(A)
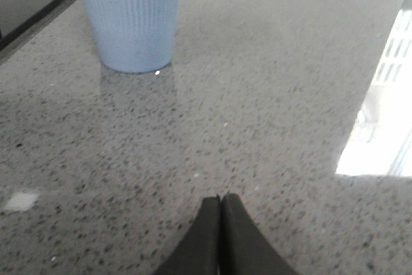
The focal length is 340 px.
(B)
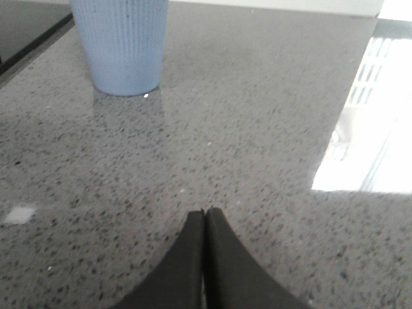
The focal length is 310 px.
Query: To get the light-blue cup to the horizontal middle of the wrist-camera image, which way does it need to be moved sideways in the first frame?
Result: right
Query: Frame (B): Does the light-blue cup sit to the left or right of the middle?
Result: left
